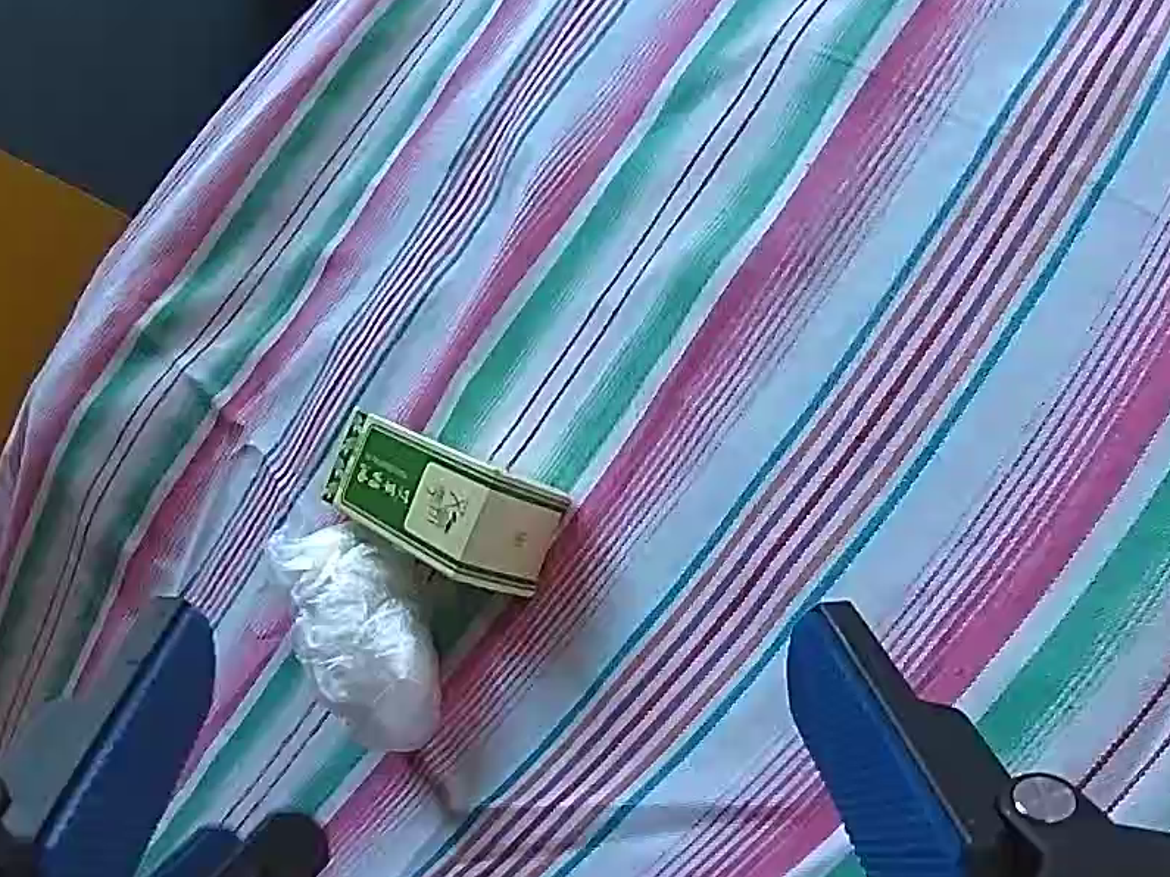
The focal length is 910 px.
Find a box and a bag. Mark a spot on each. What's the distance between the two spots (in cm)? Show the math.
Box: pixel (451, 521), depth ~ 23.1 cm
Bag: pixel (355, 637), depth ~ 23.9 cm
Difference across the image ~ 4.4 cm
Depth difference = 23.9 - 23.1 = 0.8 cm
Distance = sqrt(difference across the image**2 + depth difference**2) = sqrt(4.4**2 + 0.8**2) = 4.5 cm
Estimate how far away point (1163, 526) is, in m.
0.133
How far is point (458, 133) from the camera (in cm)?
33.8
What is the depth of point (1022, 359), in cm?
16.6
